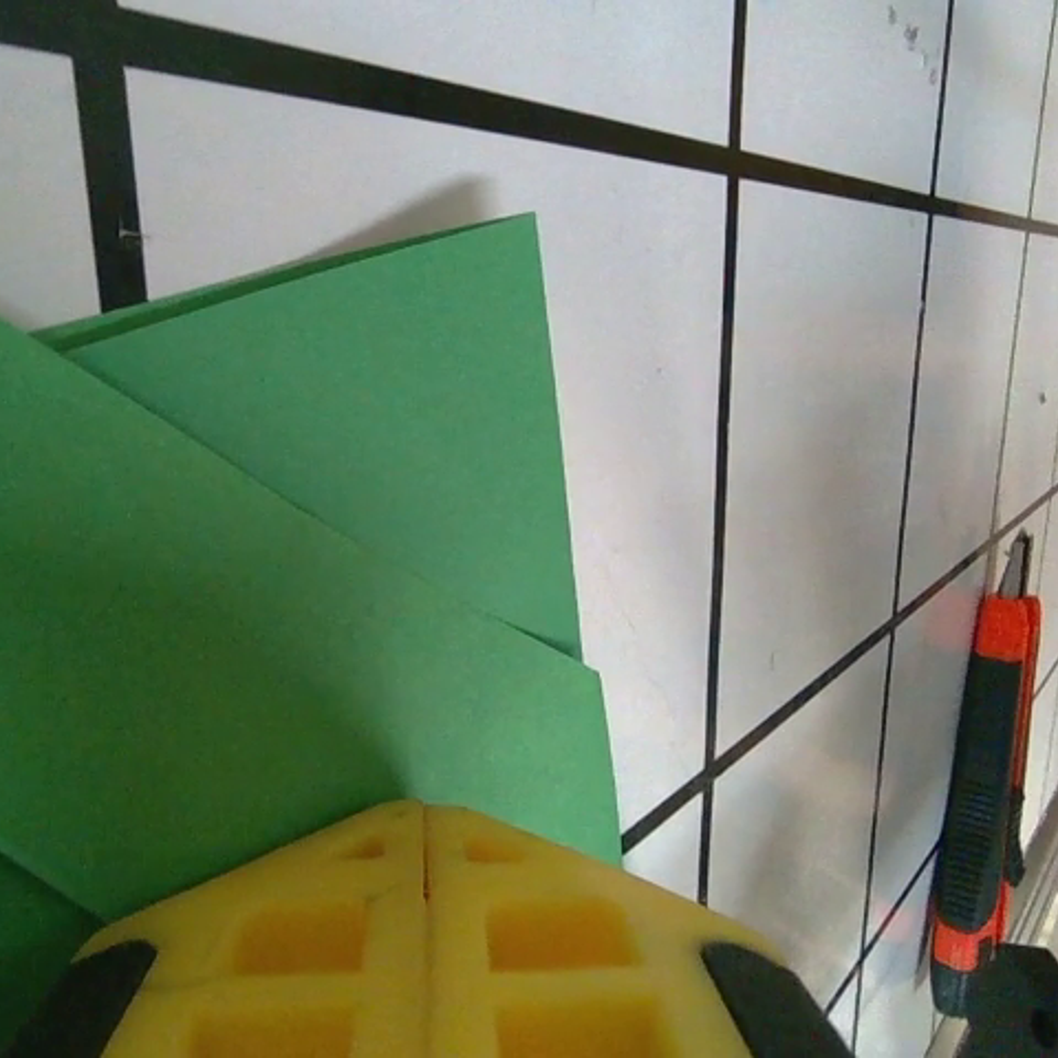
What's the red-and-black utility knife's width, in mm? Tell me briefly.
The red-and-black utility knife is roughly 23 mm across.
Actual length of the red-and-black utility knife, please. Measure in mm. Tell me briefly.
The actual length of the red-and-black utility knife is close to 163 mm.
